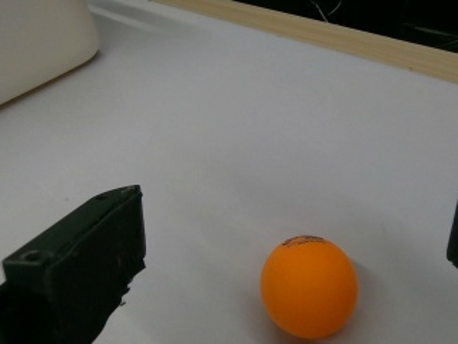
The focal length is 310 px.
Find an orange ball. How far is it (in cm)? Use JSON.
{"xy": [309, 285], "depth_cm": 11.7}
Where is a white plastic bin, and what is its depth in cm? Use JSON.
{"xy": [19, 43], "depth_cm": 23.8}
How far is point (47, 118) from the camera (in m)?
0.246
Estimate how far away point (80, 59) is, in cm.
28.3
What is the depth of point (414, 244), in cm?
15.9
